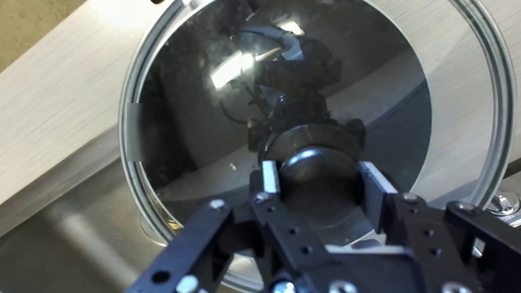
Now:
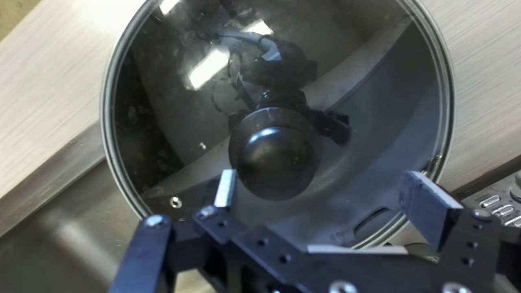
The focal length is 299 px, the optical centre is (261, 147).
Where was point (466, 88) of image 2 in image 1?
[449, 111]
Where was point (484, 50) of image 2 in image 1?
[465, 79]
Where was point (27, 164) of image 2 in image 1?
[46, 160]
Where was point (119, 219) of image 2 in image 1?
[121, 213]
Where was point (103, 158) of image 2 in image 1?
[118, 158]
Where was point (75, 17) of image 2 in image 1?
[102, 30]
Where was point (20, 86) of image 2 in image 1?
[46, 89]
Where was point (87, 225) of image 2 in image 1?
[89, 218]
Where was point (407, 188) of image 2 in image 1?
moved
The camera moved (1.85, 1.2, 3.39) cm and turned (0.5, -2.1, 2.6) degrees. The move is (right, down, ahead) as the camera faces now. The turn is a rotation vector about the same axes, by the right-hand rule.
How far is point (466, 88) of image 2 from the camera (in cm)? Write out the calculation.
Same point in image 1: (449, 111)
Lens distortion: small
Without the rotation = (449, 111) rotated by (-0.5, 2.1, -2.6) degrees = (463, 104)
Parallax in y = 104 - 88 = 16 px
Pixels from centre = 104 - 147 = -43 px
Depth = (focal length * move down - pixels from centre * move ahead) / parallax = (299 * 1.2 - (-43) * 3.39) / 16 = (358.8 - (-145.77)) / 16 = 504.57 / 16 = 31.5 cm
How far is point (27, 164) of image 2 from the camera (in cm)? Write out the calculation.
Same point in image 1: (46, 160)
Lens distortion: small
Without the rotation = (46, 160) rotated by (-0.5, 2.1, -2.6) degrees = (63, 172)
Parallax in x = 63 - 27 = 36 px
Pixels from centre = 63 - 261 = -198 px
Depth = (focal length * move right - pixels from centre * move ahead) / parallax = (299 * 1.85 - (-198) * 3.39) / 36 = (553.15 - (-671.22)) / 36 = 1224.37 / 36 = 34.0 cm
